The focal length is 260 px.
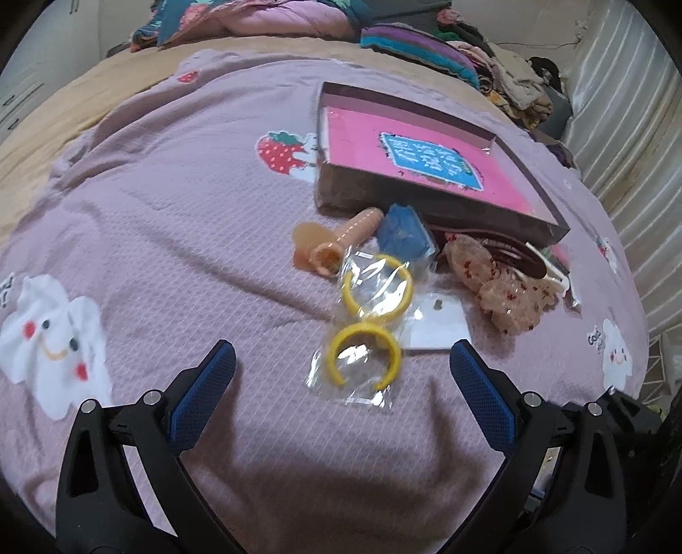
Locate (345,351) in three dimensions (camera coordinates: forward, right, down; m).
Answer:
(0.135, 0.002, 0.043)

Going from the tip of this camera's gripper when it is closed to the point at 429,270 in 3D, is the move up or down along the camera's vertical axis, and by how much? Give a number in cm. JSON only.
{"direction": "up", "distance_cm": 3.5}

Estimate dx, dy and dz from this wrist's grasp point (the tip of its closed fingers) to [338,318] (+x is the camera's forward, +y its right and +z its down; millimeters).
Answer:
(15, -1, -9)

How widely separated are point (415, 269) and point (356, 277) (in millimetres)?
49

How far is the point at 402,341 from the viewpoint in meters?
0.14

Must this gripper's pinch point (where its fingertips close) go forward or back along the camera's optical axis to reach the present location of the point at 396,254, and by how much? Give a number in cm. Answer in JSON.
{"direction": "forward", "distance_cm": 3.1}

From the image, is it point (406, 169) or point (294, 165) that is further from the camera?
point (406, 169)

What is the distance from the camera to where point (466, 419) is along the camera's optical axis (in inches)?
4.94

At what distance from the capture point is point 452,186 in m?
0.26

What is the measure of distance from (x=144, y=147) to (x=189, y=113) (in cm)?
6.9

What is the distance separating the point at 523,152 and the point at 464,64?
83.4 cm

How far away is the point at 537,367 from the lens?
156 millimetres

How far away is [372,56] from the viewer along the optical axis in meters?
0.71

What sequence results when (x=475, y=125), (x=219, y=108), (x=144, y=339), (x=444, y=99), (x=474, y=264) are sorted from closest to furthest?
(x=144, y=339), (x=474, y=264), (x=219, y=108), (x=475, y=125), (x=444, y=99)

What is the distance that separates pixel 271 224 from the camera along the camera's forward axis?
0.573ft

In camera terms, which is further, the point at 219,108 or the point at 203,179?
the point at 219,108

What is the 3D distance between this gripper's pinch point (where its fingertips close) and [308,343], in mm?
18

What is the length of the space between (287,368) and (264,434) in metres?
0.04

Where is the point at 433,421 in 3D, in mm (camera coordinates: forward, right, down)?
(122, 52, 83)

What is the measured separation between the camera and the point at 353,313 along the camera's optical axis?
133 millimetres

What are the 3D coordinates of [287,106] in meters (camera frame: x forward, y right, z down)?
(0.279, -0.067, -0.208)

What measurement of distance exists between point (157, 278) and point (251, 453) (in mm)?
110

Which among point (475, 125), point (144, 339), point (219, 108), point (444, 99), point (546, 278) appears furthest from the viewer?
point (444, 99)

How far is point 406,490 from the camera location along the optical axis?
0.321 ft

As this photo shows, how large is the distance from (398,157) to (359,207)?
0.11 meters

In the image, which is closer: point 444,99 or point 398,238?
point 398,238

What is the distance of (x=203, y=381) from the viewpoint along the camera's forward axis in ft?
0.26
